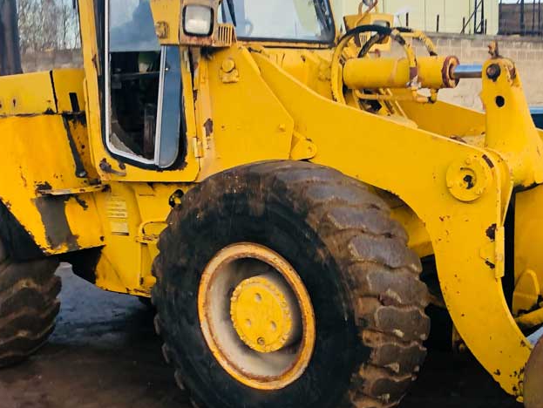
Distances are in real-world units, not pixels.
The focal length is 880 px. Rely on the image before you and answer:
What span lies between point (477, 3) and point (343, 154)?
79.3ft

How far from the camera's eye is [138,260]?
513 cm

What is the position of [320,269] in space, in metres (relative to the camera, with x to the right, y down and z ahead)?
(0.20, 0.28, 3.66)

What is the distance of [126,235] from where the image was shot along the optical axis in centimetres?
518

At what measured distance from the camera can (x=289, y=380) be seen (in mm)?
3887

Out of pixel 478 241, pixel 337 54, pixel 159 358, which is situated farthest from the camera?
pixel 159 358

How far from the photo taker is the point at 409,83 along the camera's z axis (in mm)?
4389

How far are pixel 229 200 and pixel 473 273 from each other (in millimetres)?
1139

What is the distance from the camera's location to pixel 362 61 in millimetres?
4577

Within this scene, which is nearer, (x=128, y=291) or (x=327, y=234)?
(x=327, y=234)

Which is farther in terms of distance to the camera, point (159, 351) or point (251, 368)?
point (159, 351)

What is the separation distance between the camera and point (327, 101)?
161 inches

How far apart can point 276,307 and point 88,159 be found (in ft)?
6.45

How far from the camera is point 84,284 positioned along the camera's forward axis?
8.33 meters

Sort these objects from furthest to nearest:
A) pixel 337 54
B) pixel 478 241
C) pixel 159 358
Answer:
1. pixel 159 358
2. pixel 337 54
3. pixel 478 241

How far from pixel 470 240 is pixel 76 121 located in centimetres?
275

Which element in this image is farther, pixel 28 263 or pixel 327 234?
pixel 28 263

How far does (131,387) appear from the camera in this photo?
5.20 m

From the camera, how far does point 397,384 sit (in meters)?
3.62

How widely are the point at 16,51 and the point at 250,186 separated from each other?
4.32m

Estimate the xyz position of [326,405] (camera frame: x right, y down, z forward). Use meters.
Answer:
(0.24, 0.87, 3.71)

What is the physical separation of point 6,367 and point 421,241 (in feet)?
9.76

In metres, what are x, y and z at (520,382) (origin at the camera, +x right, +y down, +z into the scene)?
(1.03, 0.74, 3.54)
